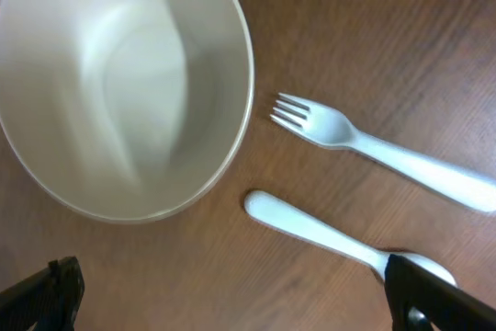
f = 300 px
Distance of the white handle at pixel (474, 189) from the gripper fingertips? [cm]
approx 19.0 cm
Give me the fingertip distance to the white spoon at pixel (268, 210). [cm]
Something like 13.6 cm.
How far is the white fork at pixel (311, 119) from the end effector fingertips? [cm]
It measures 14.3 cm.
